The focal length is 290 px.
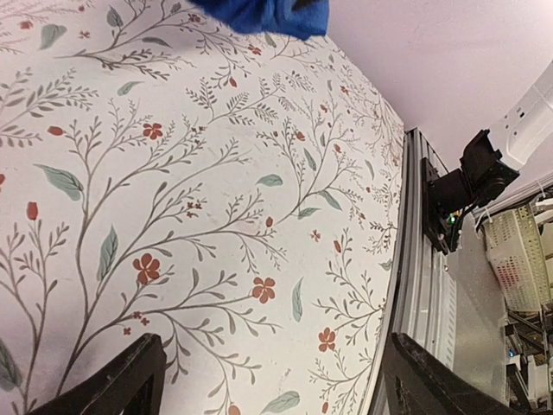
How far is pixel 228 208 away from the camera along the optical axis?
0.187m

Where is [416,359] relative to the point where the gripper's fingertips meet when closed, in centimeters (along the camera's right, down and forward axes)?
(4.3, -0.4, -2.0)

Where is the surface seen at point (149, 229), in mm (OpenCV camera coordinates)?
(-67, 14, 148)

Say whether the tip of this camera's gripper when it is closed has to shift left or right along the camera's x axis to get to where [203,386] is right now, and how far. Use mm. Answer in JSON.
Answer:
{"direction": "left", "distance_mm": 36}

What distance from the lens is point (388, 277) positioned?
271 millimetres

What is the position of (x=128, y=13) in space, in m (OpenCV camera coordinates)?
(-0.128, -0.167, 0.200)

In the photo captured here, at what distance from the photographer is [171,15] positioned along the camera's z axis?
0.766 feet

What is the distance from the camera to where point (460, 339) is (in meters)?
0.331

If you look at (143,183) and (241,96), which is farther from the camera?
(241,96)

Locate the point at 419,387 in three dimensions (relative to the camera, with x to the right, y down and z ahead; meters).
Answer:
(0.044, 0.056, 0.069)

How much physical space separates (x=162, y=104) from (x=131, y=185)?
0.069 meters

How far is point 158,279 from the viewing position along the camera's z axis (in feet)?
0.460

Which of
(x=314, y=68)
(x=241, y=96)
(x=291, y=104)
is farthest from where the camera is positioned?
(x=314, y=68)

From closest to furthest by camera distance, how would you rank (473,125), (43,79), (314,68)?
(43,79) → (314,68) → (473,125)

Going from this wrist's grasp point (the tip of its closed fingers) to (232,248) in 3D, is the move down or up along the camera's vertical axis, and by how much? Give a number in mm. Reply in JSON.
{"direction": "up", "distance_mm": 24}

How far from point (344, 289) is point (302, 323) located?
0.183ft

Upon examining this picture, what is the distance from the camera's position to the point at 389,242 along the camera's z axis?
29.8cm

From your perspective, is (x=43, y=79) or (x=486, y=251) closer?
(x=43, y=79)

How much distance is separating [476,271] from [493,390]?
249 mm

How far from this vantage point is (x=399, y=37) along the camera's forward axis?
1.575ft

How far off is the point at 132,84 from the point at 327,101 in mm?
237

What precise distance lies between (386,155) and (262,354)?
0.329m

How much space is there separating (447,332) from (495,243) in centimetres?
43.8

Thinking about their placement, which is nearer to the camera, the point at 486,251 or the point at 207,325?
the point at 207,325

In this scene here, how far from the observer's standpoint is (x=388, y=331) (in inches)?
9.38

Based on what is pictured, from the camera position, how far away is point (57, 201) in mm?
121

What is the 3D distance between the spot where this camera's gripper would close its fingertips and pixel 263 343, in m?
0.075
